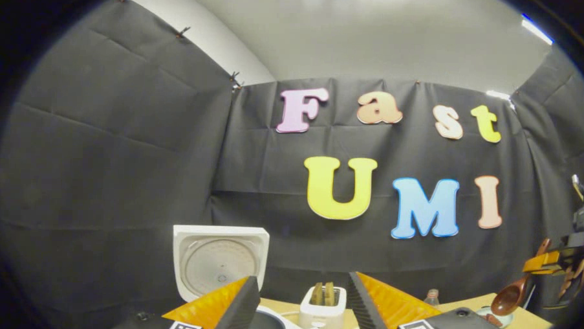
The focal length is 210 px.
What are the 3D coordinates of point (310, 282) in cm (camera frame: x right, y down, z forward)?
(8.1, 62.6, 82.0)

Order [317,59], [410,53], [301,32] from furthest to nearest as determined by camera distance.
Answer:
[317,59], [301,32], [410,53]

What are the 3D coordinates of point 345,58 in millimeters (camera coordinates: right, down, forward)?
(741, -1759, 2555)

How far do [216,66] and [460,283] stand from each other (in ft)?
7.080

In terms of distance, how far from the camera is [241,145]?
1284 mm

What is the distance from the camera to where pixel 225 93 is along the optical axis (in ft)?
4.786

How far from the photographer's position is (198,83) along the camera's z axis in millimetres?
1166

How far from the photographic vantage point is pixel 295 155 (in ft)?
3.699

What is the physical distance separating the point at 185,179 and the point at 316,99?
0.947m

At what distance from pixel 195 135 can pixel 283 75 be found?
2789mm

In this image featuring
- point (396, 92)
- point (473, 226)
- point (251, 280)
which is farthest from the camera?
point (396, 92)

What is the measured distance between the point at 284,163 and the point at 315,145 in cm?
20.6

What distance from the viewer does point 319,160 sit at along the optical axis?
105.7 cm

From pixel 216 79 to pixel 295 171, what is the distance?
101.0 centimetres

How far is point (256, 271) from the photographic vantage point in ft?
1.730

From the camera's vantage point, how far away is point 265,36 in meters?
2.577

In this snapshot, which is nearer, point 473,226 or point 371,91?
point 473,226

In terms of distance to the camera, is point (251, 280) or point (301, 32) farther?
point (301, 32)

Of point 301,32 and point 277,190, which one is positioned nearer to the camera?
point 277,190

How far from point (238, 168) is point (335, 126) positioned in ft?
2.063

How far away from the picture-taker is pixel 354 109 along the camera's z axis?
113.5 centimetres

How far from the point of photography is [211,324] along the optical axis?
6.8 cm

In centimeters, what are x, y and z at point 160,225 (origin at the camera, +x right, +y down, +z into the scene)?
(-63.0, 30.3, 79.3)
